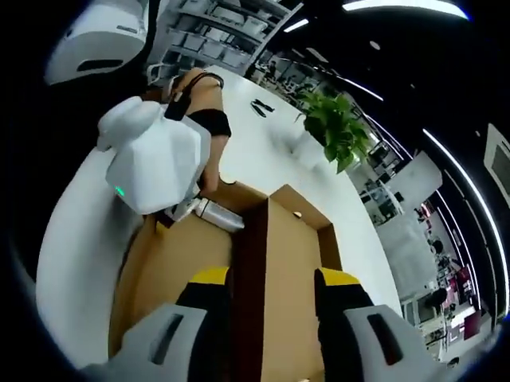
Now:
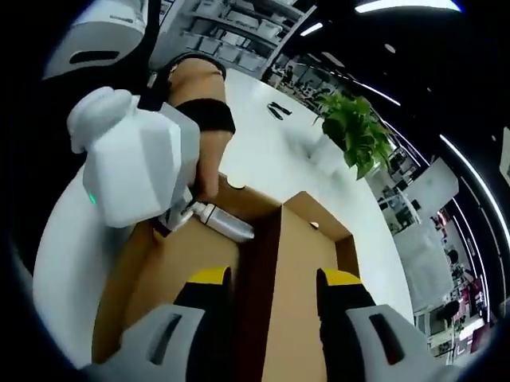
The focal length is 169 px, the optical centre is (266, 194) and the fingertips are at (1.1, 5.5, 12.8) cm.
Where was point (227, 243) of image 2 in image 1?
[220, 233]
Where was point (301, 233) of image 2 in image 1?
[285, 223]
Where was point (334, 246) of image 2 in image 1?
[316, 234]
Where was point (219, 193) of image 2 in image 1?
[217, 188]
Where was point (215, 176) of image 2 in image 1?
[216, 173]
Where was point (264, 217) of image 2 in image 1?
[252, 209]
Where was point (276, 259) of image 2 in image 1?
[265, 249]
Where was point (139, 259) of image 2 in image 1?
[143, 250]
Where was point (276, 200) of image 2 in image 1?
[262, 193]
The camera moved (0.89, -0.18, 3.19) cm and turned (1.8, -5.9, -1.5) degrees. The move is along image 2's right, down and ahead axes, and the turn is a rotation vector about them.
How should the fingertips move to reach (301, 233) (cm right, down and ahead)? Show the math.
Match in image 1: (285, 223)
Lens distortion: small
Corrected for the turn = (285, 223) rotated by (-1.8, 5.9, 1.5) degrees = (302, 230)
Shift in y = 230 - 233 = -3 px, too small to triangulate
Depth by eye: about 24.6 cm
Right of the camera: about 5.3 cm
Down from the camera: about 6.0 cm
From the fingertips = (right, down, depth) - fingertips = (5.3, 6.0, 24.6) - (1.1, 5.5, 12.8) = (4.2, 0.5, 11.8) cm
Between the fingers? no
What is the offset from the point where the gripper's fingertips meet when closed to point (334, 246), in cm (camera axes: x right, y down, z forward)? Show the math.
Match in image 1: (316, 234)
Lens distortion: small
Corrected for the turn = (316, 234) rotated by (-1.8, 5.9, 1.5) degrees = (335, 243)
Shift in y = 243 - 246 = -3 px, too small to triangulate
Depth by eye: about 29.5 cm
Right of the camera: about 13.0 cm
Down from the camera: about 10.1 cm
From the fingertips = (right, down, depth) - fingertips = (13.0, 10.1, 29.5) - (1.1, 5.5, 12.8) = (11.9, 4.6, 16.7) cm
Between the fingers? no
